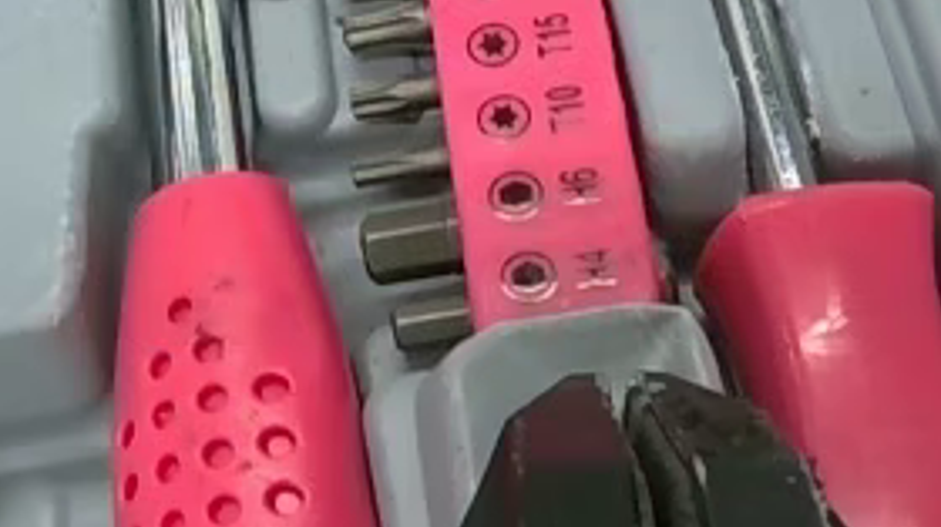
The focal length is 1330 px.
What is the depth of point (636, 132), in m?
0.120
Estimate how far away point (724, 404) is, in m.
0.093
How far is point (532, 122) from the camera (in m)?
0.116
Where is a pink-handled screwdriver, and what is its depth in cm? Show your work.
Location: (821, 270)
Edges: (729, 361), (936, 291)
Size in pixels = √((936 - 729)² + (361 - 291)²) = 219 px
Real size ≈ 1.8 cm
Depth = focal length × real size / size in pixels = 1330 × 1.8 / 219 = 10.9 cm
